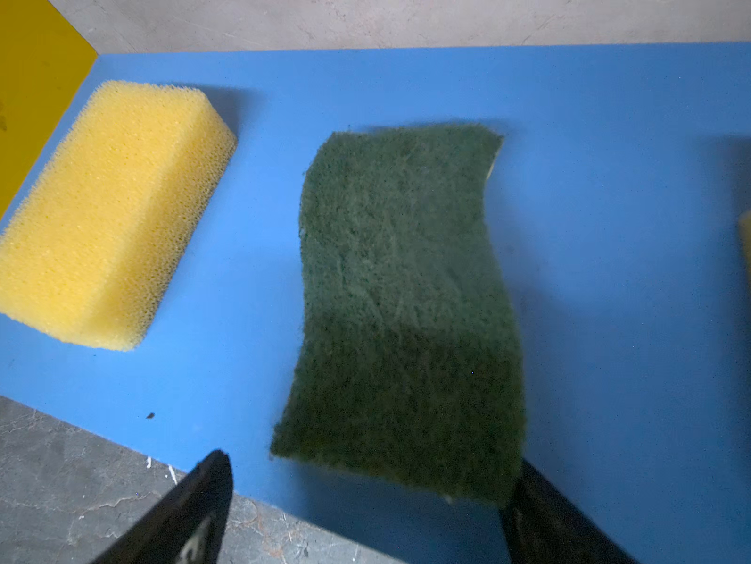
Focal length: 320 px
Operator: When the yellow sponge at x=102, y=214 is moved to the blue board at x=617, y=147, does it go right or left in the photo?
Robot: right
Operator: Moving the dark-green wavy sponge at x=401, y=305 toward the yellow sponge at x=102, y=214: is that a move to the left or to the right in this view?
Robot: left
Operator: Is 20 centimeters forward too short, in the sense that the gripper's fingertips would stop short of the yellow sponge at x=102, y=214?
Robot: No
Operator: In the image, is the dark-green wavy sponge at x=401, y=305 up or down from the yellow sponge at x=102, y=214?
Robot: down
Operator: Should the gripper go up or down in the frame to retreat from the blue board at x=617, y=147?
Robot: down
